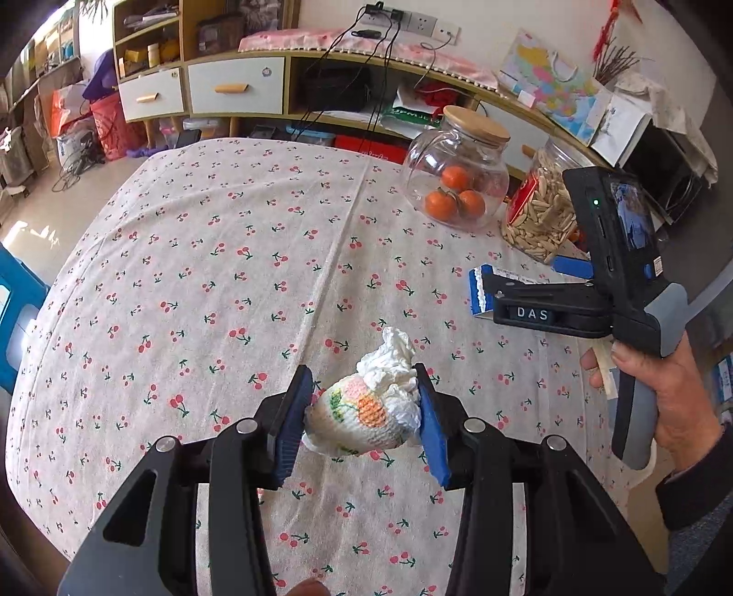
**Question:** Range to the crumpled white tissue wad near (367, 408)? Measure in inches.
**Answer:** 3.7 inches

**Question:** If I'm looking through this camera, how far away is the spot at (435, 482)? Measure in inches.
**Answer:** 6.9 inches

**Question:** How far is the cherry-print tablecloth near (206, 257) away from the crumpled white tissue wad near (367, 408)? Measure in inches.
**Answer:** 9.0 inches

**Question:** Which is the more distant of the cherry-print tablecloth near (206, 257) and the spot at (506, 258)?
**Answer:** the spot at (506, 258)

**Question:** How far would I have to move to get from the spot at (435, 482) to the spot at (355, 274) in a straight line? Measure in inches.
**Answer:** 7.6 inches

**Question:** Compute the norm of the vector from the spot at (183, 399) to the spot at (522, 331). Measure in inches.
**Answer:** 12.6 inches

